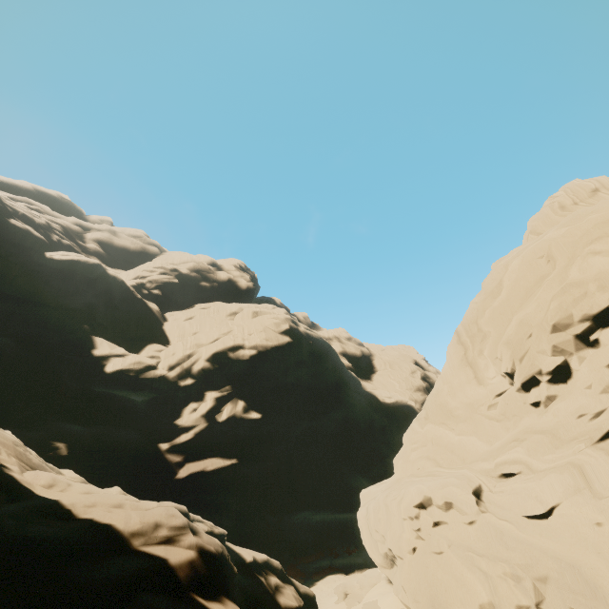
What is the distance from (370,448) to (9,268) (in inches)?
2529

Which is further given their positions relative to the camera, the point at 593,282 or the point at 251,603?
the point at 593,282

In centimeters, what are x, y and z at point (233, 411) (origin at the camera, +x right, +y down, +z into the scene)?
(-963, 1453, 4134)

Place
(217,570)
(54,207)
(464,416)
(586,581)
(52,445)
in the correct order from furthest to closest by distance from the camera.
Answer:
1. (54,207)
2. (52,445)
3. (464,416)
4. (586,581)
5. (217,570)

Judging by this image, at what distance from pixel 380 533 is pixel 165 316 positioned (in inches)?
1890

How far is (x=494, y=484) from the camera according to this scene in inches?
657

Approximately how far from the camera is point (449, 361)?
23.8 metres

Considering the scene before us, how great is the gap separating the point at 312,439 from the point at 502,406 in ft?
111

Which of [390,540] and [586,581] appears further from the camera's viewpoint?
[390,540]

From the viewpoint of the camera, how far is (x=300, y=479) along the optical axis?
137 ft

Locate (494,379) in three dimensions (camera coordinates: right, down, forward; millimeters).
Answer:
(13053, 5136, 20938)

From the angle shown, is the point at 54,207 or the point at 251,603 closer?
the point at 251,603

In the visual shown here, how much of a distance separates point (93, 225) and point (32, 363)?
52200mm

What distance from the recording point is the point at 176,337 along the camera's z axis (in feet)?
164

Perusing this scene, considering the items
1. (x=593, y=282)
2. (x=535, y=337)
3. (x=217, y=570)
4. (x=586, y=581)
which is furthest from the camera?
(x=535, y=337)

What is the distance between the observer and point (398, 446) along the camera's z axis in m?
60.4

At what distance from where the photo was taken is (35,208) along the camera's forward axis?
6662cm

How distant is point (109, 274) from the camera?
52.0 m

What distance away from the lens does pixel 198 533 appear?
7957 mm

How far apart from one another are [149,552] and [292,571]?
127ft

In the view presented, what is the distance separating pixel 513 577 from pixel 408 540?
16.9 ft

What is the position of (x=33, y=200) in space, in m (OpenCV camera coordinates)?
(-67.40, -25.94, 75.81)

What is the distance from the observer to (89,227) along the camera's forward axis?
243 ft
